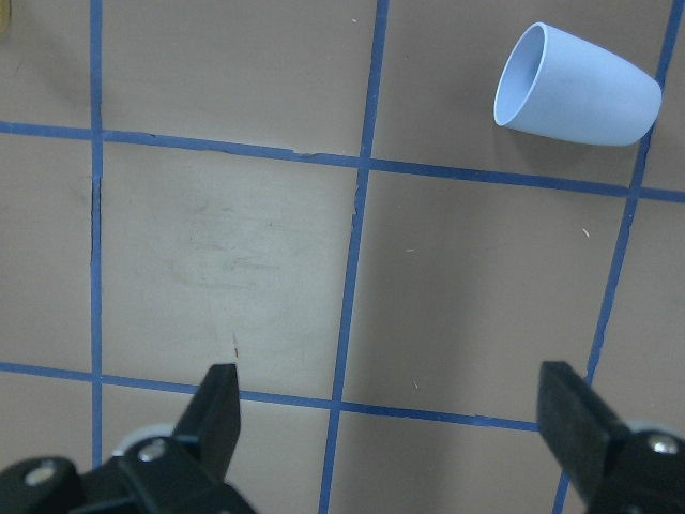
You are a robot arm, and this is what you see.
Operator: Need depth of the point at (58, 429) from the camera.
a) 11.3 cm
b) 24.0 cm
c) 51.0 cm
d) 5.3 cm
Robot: c
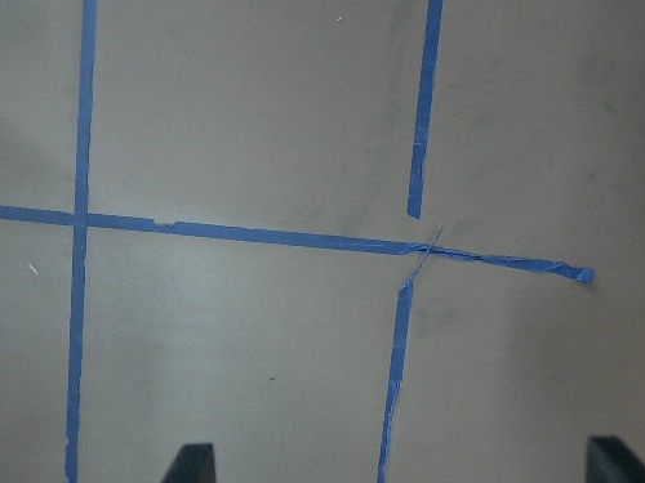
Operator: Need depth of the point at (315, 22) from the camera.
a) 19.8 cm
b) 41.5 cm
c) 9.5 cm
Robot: b
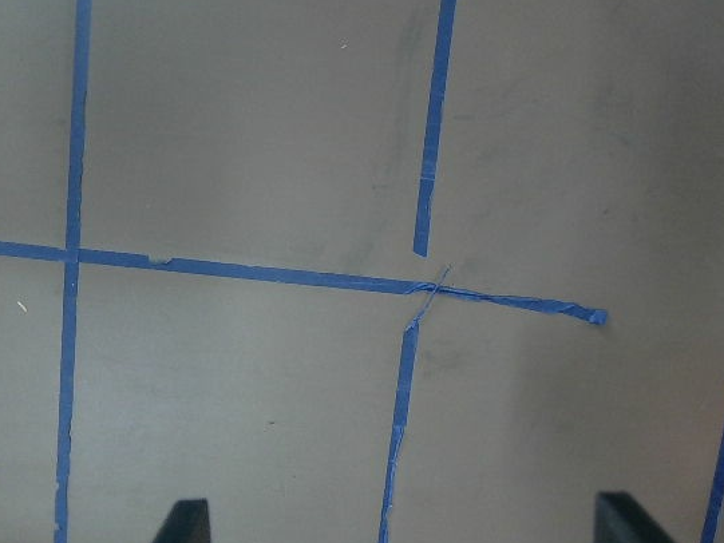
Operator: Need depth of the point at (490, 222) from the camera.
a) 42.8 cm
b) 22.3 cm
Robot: a
